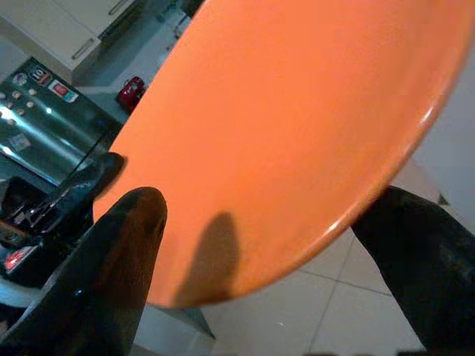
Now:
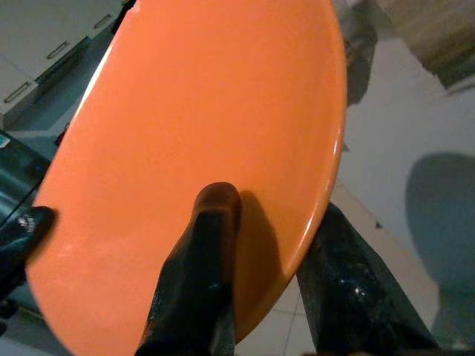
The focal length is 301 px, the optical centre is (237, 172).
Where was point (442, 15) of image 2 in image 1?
out of view
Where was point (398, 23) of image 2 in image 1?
out of view
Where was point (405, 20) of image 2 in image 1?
out of view
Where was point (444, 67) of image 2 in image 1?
out of view
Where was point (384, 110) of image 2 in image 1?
out of view
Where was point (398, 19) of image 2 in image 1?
out of view
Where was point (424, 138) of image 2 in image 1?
out of view
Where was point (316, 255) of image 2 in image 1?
on the gripper
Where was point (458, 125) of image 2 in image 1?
out of view
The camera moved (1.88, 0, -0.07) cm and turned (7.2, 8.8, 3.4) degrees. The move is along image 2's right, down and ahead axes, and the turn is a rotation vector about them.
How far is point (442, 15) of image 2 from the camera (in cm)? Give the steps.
Match in image 1: out of view, so can't triangulate
Depth by eye ≈ 27.3 cm
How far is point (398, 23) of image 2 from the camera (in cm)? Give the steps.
Match in image 1: out of view, so can't triangulate
Depth by eye ≈ 29.4 cm
